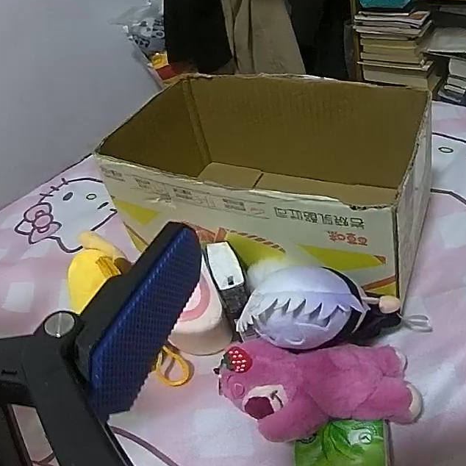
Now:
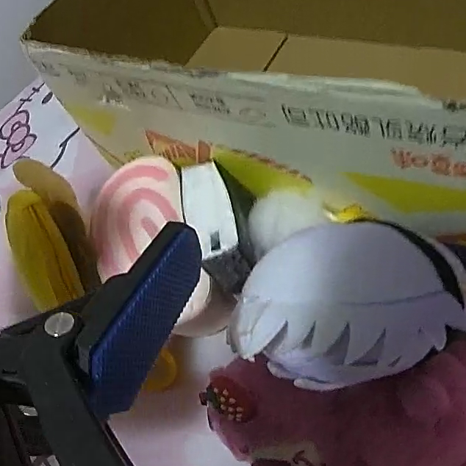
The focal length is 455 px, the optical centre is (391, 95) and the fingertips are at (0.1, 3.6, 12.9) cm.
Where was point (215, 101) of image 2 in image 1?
[238, 204]
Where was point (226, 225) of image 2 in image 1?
[236, 272]
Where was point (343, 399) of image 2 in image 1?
[300, 360]
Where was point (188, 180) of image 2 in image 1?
[210, 250]
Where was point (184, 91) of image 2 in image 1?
[219, 197]
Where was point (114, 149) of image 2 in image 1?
[144, 234]
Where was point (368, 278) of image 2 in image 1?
[312, 282]
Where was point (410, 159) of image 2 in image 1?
[336, 235]
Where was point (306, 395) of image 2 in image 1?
[279, 354]
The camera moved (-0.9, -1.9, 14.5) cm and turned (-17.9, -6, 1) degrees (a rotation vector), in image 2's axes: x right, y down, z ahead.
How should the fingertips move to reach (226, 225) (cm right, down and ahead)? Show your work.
Same point in image 1: (236, 272)
Lens distortion: too large to triangulate
Depth by eye ≈ 15.4 cm
Right of the camera ≈ -6.1 cm
Down from the camera ≈ 4.8 cm
From the fingertips = (right, down, depth) − fingertips = (-6.1, 4.8, 15.4) − (0.1, 3.6, 12.9) = (-6.2, 1.2, 2.5) cm
Is that point where the fingertips would close? no
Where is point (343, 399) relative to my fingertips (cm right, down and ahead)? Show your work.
Same point in image 1: (300, 360)
Lens distortion: noticeable, but triangulation still works here
With the camera's turn undone = (300, 360) rotated by (17.9, 6, -1) degrees = (359, 193)
Disparity in y = 193 − 399 = -206 px
Pixels from centre = 193 − 95 = 98 px
Depth = (focal length × move down − pixels from centre × move ahead) / disparity = (455 × (-1.9) − 98 × 14.5) / (-206) = (-864.5 − 1421) / (-206) = -2285.5 / (-206) = 11.1 cm
Right of the camera ≈ -1.4 cm
Down from the camera ≈ 8.9 cm
From the fingertips = (right, down, depth) − fingertips = (-1.4, 8.9, 11.1) − (0.1, 3.6, 12.9) = (-1.5, 5.3, -1.8) cm
Is that point where the fingertips would close? no
